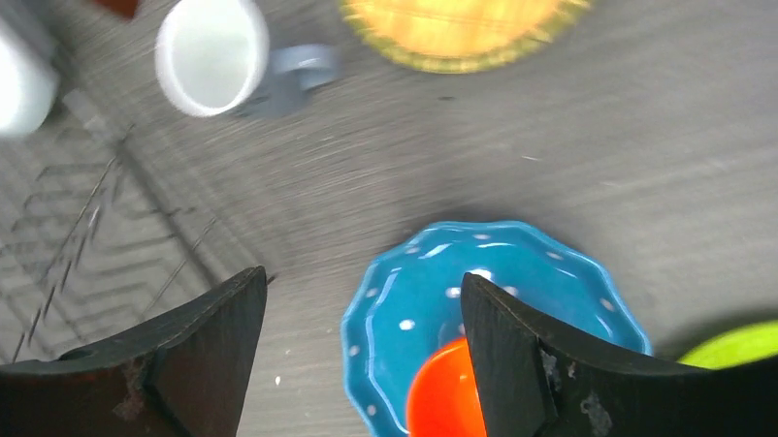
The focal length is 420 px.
Which way, right or left, would I slide the gripper in a photo edit to move it away from the small grey mug at column 212, row 68? Answer: right
Would the small grey mug at column 212, row 68 survive a crop that discards the right half of the image? Answer: yes
